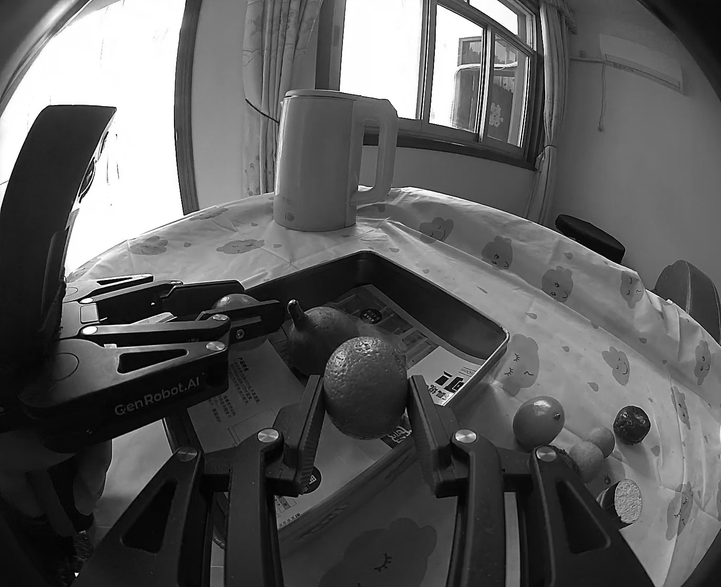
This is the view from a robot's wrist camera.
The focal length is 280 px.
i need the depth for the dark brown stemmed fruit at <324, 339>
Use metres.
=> 0.162 meters
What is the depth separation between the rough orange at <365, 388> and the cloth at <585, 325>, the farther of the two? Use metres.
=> 0.148 meters
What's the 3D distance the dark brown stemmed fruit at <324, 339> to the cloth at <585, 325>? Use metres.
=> 0.301 meters
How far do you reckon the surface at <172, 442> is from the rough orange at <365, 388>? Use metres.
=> 0.121 meters
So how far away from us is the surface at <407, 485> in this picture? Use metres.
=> 0.128 meters
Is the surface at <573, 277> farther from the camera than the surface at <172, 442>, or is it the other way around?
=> The surface at <573, 277>
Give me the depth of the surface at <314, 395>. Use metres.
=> 0.103 meters
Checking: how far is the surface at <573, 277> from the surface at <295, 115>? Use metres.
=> 0.433 meters
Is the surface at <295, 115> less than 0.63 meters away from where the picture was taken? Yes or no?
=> Yes
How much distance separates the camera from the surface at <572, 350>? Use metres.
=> 0.217 meters
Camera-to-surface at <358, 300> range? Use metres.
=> 0.256 meters
